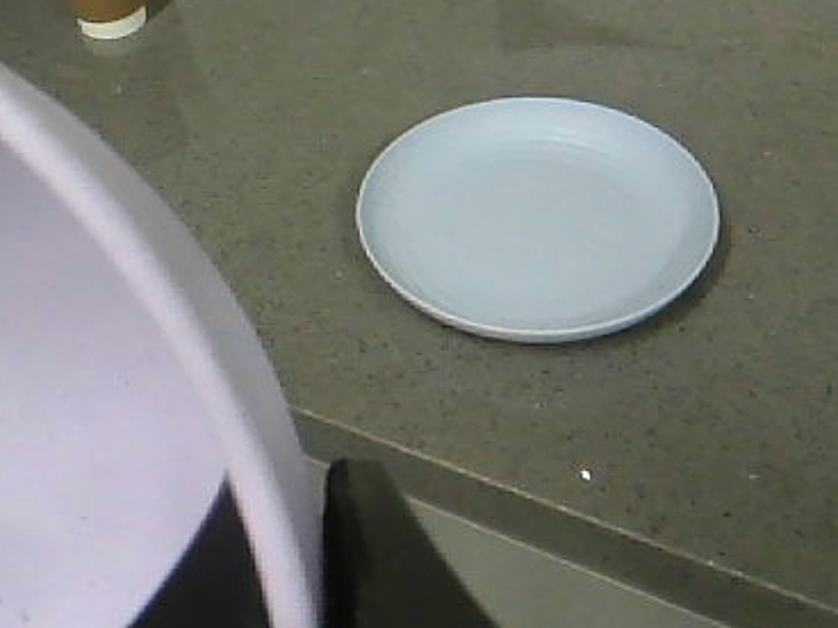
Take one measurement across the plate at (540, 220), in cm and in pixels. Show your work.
Actual size ≈ 21.6 cm
Edges: (358, 220), (718, 220)
Size in pixels = 718 - 358 = 360 px
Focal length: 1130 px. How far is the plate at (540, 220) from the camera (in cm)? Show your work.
Distance from the camera = focal length × actual size / size in pixels = 1130 × 21.6 / 360 = 67.8 cm
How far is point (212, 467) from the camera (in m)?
0.134
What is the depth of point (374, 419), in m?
0.634
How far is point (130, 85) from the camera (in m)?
0.904
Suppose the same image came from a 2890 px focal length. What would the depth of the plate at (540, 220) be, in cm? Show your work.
Distance from the camera = focal length × actual size / size in pixels = 2890 × 21.6 / 360 = 173.4 cm
